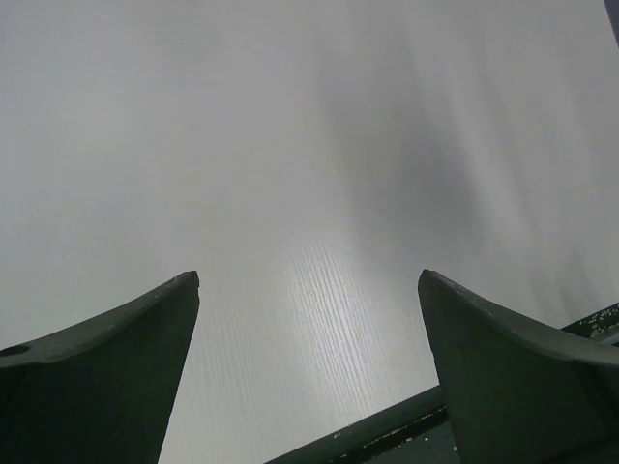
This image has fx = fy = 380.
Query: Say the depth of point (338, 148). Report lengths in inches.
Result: Maybe 15.8in.
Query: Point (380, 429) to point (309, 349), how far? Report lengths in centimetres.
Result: Roughly 11.3cm in a straight line.
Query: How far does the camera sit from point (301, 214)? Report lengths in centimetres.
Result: Point (301, 214) sits about 37.9cm away.
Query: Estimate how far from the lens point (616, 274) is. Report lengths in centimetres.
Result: I'd estimate 51.0cm.
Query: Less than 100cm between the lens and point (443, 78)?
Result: Yes
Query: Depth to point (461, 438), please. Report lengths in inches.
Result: Roughly 4.2in from the viewpoint.
